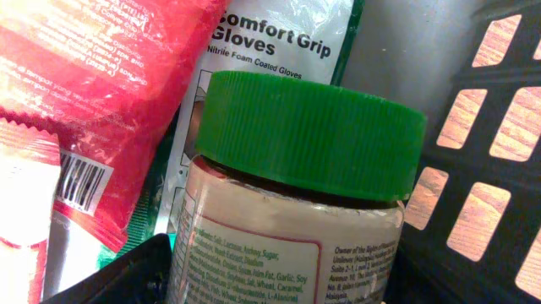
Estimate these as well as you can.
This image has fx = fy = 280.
the depth at the red snack packet seen at (98, 55)?

approximately 8.0 cm

I'm curious how wide the green cap is.

approximately 2.2 cm

How long is the green cap?

approximately 5.6 cm

Give me the depth of the jar.

approximately 5.8 cm

